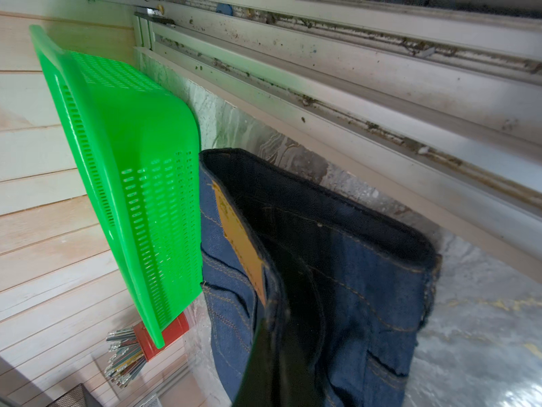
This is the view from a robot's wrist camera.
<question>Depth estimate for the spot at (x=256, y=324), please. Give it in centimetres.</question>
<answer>20.0 centimetres</answer>
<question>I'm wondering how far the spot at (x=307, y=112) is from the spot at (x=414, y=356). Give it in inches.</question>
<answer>6.2 inches</answer>
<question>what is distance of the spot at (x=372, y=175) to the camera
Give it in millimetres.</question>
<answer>130 millimetres</answer>
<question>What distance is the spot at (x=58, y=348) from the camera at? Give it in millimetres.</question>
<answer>533 millimetres</answer>
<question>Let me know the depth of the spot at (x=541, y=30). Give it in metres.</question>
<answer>0.096 metres</answer>
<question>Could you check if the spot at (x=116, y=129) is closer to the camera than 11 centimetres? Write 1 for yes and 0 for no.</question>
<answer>0</answer>
